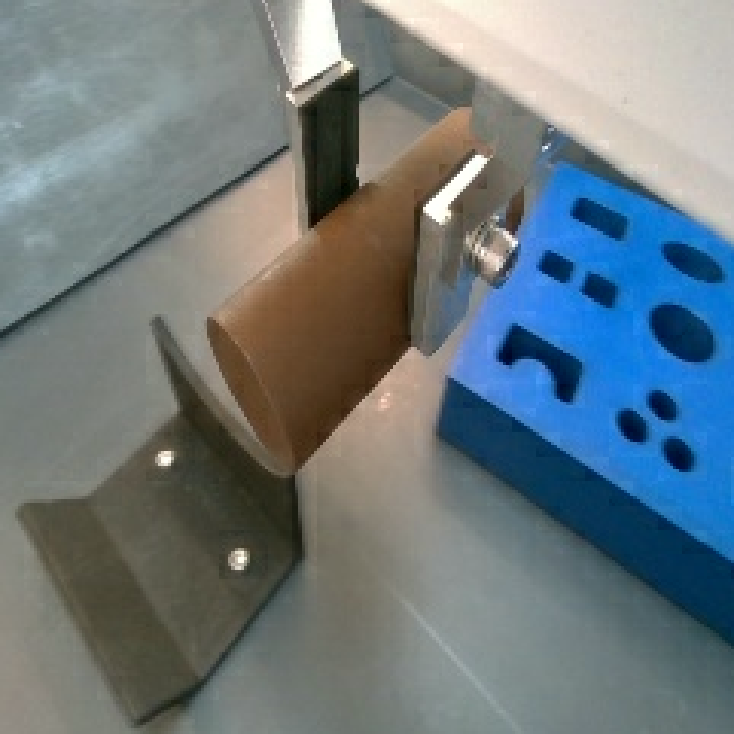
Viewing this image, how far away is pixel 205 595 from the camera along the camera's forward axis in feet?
0.883

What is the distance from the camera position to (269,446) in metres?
0.132

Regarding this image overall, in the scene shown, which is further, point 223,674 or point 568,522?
point 568,522

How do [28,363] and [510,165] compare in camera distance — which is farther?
[28,363]

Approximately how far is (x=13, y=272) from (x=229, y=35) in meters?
0.269

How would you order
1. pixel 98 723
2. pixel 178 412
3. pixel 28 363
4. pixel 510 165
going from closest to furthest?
pixel 510 165, pixel 98 723, pixel 178 412, pixel 28 363

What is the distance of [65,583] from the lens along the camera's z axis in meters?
0.238

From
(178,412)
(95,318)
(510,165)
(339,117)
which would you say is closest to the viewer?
(510,165)

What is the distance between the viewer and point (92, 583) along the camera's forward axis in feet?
0.818

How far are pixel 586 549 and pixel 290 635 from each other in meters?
0.186

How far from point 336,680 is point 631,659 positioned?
0.166 m

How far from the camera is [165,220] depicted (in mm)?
433

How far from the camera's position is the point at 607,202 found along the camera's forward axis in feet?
1.312

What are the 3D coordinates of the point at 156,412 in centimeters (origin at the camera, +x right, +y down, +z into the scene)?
(-15.1, 2.4, 33.6)

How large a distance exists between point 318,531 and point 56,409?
0.666 feet

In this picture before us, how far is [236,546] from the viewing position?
28.4cm

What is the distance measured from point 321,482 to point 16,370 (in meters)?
0.243

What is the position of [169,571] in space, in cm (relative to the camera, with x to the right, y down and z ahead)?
(-11.6, 9.0, 27.5)

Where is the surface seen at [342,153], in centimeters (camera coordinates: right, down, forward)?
(-0.7, -4.7, 14.0)

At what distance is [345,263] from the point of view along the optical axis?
0.408 feet

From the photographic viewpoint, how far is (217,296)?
1.301 feet

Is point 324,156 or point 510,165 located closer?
point 510,165

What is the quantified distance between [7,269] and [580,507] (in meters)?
0.436
